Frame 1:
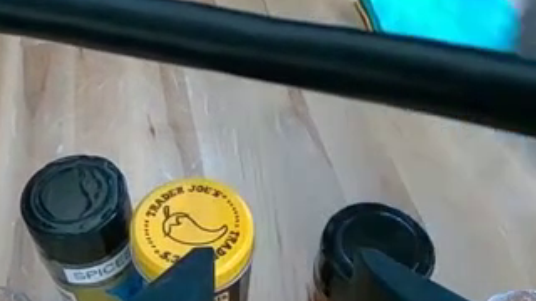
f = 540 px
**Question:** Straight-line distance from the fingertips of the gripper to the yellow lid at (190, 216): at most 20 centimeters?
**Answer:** yes

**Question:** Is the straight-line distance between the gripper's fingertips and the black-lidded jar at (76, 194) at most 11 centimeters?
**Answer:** no

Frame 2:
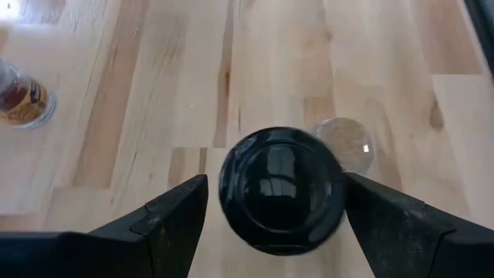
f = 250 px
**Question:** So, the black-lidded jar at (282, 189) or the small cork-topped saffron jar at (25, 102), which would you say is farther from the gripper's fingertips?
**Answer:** the small cork-topped saffron jar

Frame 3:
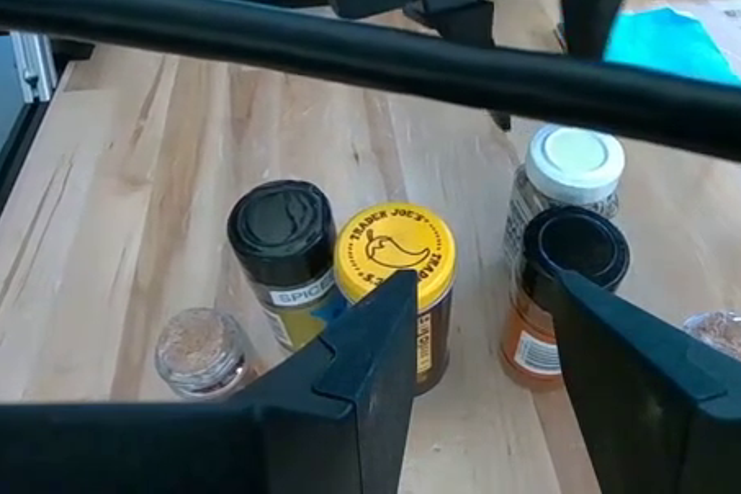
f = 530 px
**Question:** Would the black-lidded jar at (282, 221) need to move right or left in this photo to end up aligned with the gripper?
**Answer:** right

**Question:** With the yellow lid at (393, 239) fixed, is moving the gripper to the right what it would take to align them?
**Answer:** no

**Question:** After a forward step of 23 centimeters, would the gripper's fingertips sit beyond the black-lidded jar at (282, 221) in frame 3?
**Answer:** yes

